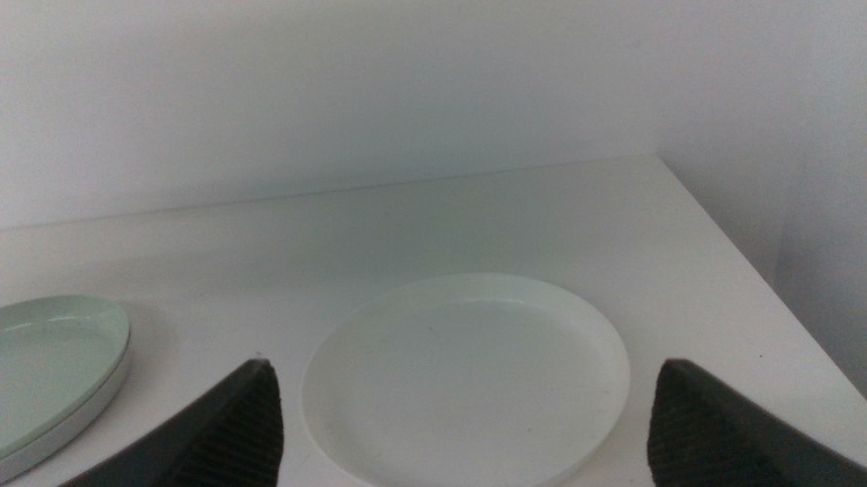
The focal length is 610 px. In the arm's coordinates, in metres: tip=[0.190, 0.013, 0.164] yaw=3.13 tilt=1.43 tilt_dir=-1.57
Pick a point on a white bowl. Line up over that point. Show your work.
White bowl: pixel (468, 376)
Going straight down, the gripper lands: below the picture
Gap right in the picture: about -0.001 m
Gap up in the picture: about 0.194 m
Picture right, in the arm's axes = (cos(yaw), sin(yaw)) = (cos(3.13), sin(3.13)) = (-1.000, 0.012)
Picture up, in the arm's axes = (-sin(yaw), cos(yaw)) = (-0.012, -1.000)
Move = gap right * picture right + gap up * picture up = -0.001 * (-1.000, 0.012) + 0.194 * (-0.012, -1.000) = (-0.001, -0.194) m
Target = tip + move = (0.190, 0.013) + (-0.001, -0.194) = (0.189, -0.181) m
Distance to move = sqrt((-0.001)^2 + (-0.194)^2) = 0.194 m
Lined up before moving (within 0.02 m)? 0.194 >= 0.02, so no
